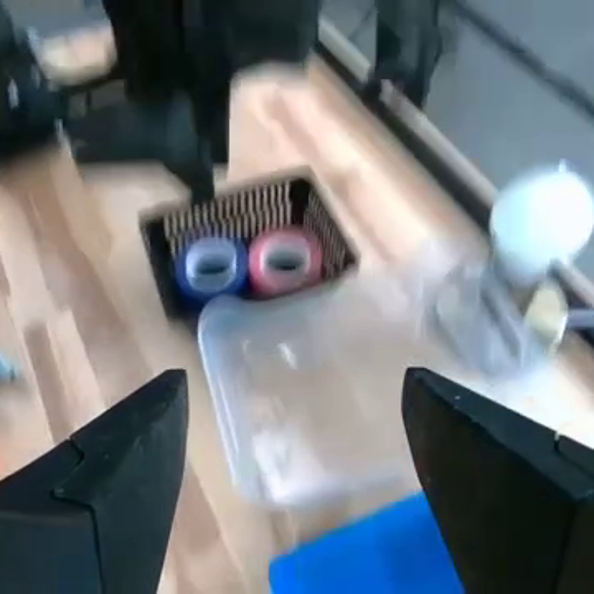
How long is a straight line from the fingertips to the basket @ column 278, row 203?
Around 386 millimetres.
What distance lies between the blue roll @ column 212, row 261 and the tips of the gripper?
Around 356 millimetres.
